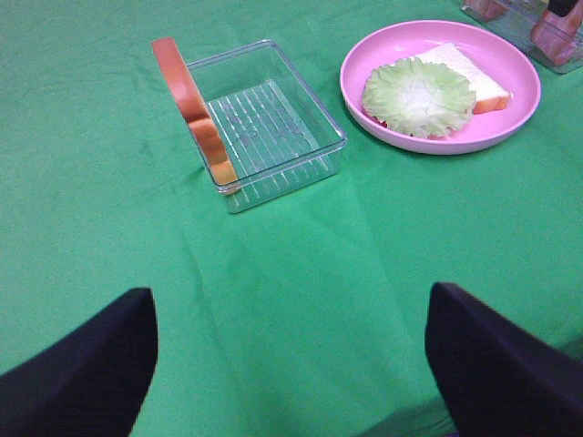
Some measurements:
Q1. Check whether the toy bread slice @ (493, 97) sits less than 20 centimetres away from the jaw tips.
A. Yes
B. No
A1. B

